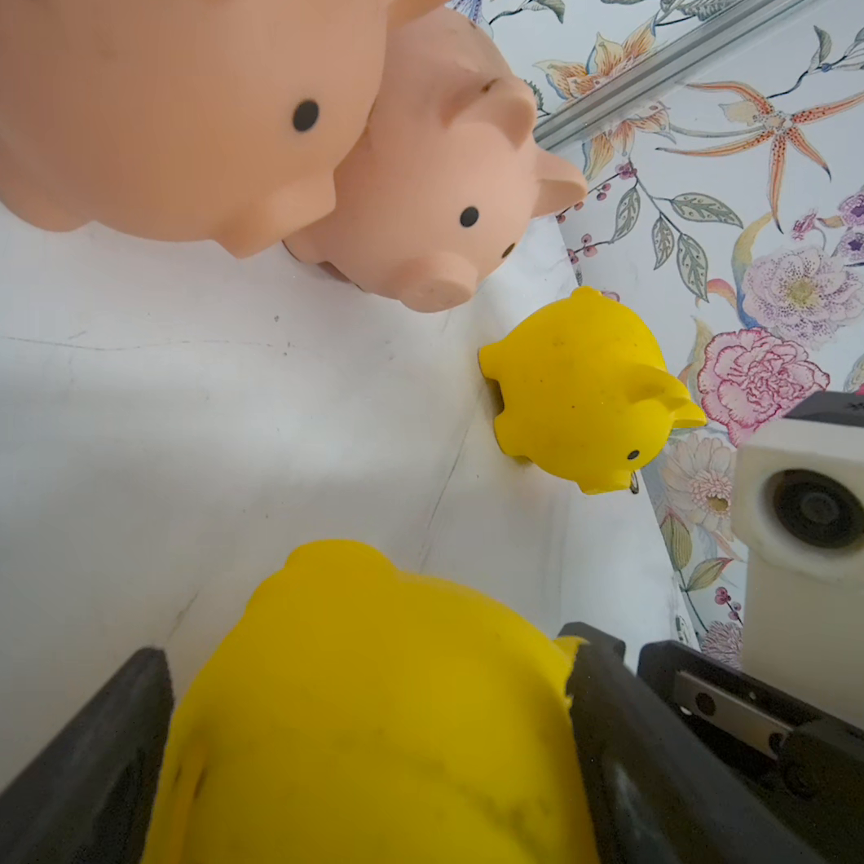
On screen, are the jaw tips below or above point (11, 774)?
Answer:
above
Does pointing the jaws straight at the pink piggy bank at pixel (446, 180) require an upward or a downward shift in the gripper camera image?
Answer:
up
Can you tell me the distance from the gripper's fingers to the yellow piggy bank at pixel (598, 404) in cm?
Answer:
25.2 centimetres
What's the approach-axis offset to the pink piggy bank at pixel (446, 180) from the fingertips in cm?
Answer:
13.6 centimetres
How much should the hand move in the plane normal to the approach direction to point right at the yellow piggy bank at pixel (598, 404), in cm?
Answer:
right 12.8 centimetres, down 6.8 centimetres
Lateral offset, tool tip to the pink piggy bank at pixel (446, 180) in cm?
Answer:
right 2.6 centimetres
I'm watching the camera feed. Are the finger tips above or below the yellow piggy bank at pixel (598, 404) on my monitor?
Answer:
below
